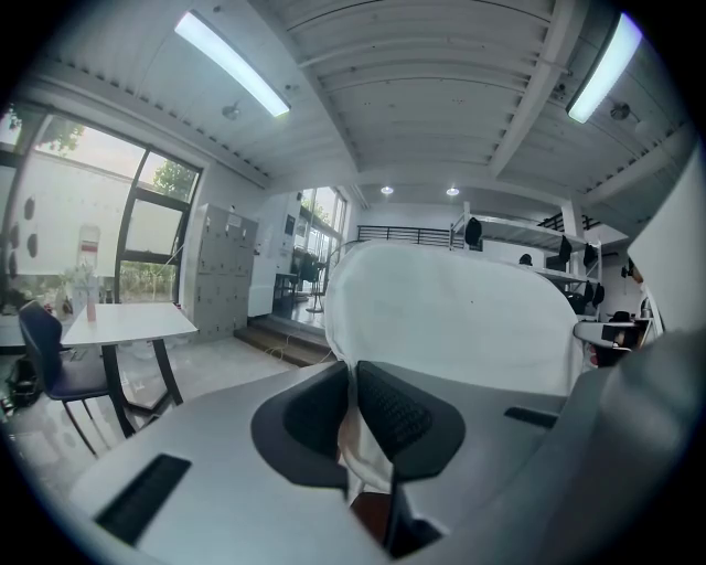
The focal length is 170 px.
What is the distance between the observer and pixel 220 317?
82.26 inches

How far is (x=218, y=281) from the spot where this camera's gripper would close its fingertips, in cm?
267.0

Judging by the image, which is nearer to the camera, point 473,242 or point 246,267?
point 473,242

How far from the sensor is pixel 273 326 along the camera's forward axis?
2596mm

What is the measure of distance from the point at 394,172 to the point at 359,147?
625mm

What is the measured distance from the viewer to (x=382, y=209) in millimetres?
6487

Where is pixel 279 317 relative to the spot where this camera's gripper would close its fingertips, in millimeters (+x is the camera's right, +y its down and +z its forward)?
(-1280, 678, 2800)

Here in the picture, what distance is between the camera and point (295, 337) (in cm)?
232.8

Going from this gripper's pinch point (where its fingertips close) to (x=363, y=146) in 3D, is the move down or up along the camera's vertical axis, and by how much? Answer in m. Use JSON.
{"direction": "up", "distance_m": 1.857}

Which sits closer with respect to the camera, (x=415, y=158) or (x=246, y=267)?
(x=415, y=158)

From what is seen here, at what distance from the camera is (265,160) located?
2330 millimetres

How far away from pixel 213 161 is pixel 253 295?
7.606ft

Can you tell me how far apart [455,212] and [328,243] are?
5.157 metres

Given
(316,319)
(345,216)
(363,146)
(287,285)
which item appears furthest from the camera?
(345,216)

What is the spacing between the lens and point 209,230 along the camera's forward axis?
5.856 feet

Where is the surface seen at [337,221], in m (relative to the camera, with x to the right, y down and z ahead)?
(-0.420, -2.005, 5.762)

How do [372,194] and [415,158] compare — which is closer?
[415,158]

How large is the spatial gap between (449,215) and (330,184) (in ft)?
18.100

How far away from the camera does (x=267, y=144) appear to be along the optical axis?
75.94 inches

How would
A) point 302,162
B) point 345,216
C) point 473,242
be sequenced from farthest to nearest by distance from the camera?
point 345,216 → point 302,162 → point 473,242

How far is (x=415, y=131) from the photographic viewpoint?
5.034 feet

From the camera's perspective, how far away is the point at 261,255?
2.883 meters

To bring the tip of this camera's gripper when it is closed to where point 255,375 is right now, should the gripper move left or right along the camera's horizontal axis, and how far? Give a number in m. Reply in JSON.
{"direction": "left", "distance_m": 1.010}

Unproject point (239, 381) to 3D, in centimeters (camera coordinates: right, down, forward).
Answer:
(-109.9, 105.0, 135.5)

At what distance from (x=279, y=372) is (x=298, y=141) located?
2.989m

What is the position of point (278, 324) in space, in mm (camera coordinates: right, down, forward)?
(-1196, 809, 2673)

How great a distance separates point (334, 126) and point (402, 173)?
46.25 inches
